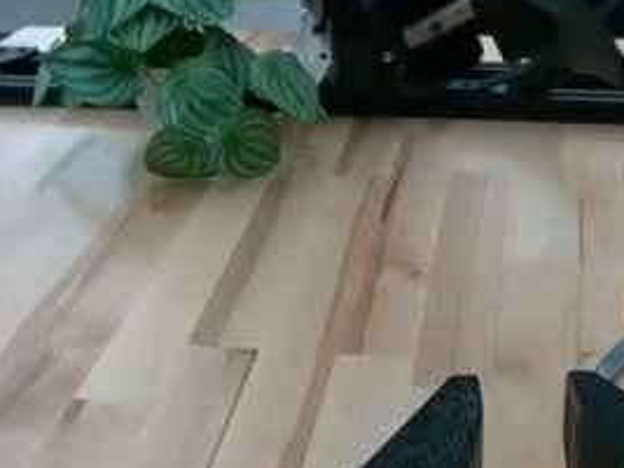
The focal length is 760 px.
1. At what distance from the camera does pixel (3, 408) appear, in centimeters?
42.2
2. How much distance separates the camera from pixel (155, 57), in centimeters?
57.0
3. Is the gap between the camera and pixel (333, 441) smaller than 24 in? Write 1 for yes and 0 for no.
1
